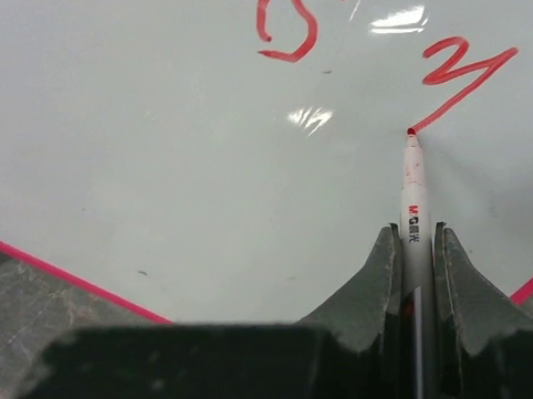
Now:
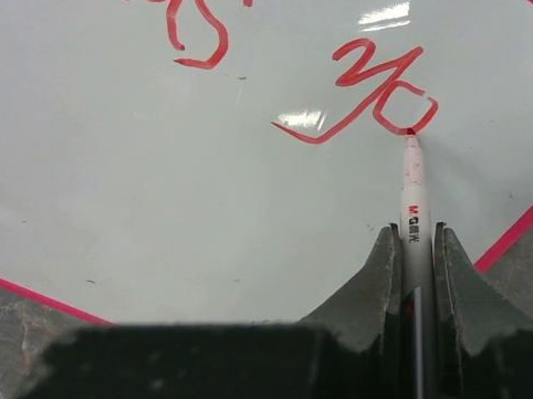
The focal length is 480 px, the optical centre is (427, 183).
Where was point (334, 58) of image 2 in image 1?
[424, 55]
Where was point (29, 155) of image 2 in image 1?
[98, 142]
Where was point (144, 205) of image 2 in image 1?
[208, 197]
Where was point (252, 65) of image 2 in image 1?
[339, 60]
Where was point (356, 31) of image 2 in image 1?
[451, 29]
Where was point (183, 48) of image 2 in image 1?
[269, 39]
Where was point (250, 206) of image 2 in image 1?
[317, 203]
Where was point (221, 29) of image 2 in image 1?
[312, 21]
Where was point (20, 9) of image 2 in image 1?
out of view
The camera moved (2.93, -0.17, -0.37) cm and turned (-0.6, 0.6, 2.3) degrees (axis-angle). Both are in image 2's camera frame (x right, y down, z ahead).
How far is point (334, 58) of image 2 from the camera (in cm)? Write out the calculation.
Same point in image 1: (424, 55)
Lens distortion: small
Corrected for the turn = (424, 55) rotated by (0.6, -0.6, -2.3) degrees = (414, 50)
Shift in x = 414 - 334 = 80 px
Pixels from centre = 414 - 427 = -13 px
Depth = (focal length · move right - pixels from centre · move ahead) / shift = (480 · 2.93 - (-13) · (-0.37)) / 80 = (1406.4 - 4.81) / 80 = 1401.59 / 80 = 17.5 cm
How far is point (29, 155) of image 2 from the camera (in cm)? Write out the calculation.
Same point in image 1: (98, 142)
Lens distortion: too large to triangulate
Depth by eye ≈ 20.9 cm
